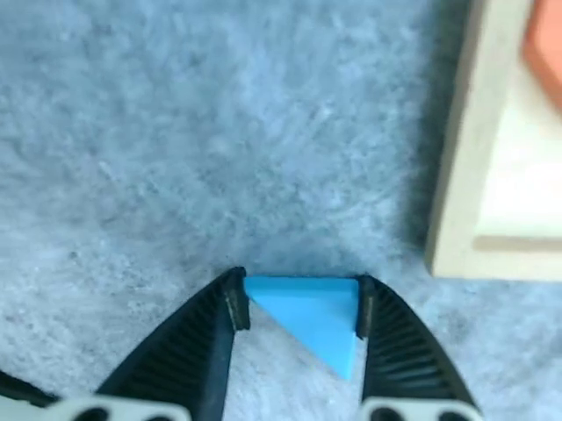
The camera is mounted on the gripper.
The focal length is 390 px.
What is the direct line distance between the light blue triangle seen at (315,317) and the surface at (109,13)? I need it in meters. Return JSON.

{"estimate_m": 0.093}

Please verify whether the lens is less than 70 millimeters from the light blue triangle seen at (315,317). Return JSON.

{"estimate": false}

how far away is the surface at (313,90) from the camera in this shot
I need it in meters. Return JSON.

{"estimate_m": 0.097}

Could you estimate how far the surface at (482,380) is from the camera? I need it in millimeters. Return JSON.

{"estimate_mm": 135}

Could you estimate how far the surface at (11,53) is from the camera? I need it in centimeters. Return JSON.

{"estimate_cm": 9.4}

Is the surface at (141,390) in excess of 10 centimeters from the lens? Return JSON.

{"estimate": false}

